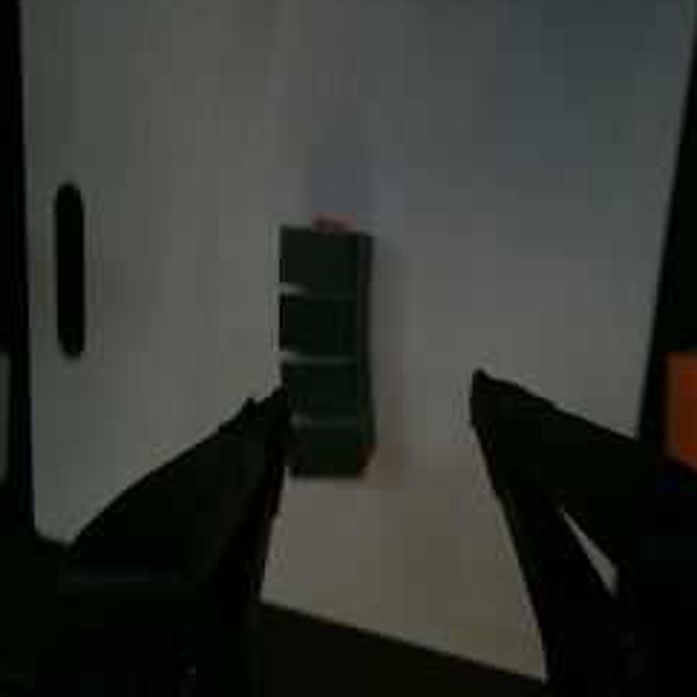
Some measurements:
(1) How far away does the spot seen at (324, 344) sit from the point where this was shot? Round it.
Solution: approximately 0.21 m
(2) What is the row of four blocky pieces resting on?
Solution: A pale board with a slot
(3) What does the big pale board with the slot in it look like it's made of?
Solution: It looks like it's made of smooth plastic.
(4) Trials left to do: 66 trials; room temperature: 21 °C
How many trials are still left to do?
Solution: There are 66 trials left to do.
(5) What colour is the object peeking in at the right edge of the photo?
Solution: Orange
